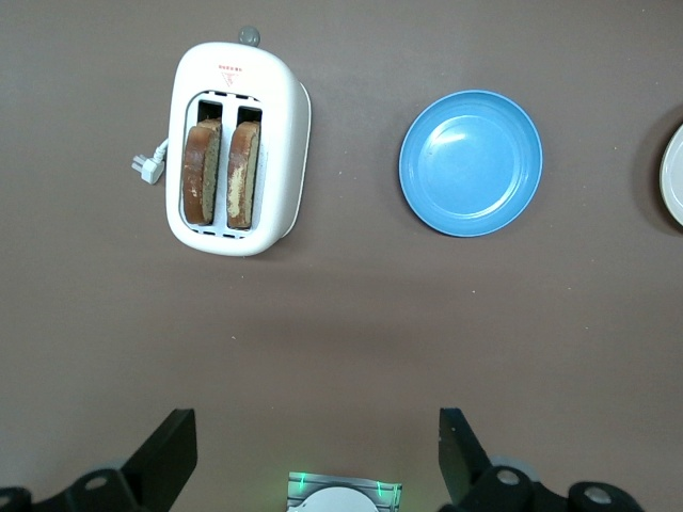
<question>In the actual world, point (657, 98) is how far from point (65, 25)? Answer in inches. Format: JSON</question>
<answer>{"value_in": 32.1}</answer>
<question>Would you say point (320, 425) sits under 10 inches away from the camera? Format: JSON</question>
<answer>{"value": false}</answer>
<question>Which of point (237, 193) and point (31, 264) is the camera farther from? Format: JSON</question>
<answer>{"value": "point (31, 264)"}</answer>
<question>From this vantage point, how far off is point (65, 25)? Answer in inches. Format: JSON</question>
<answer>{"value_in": 21.8}</answer>
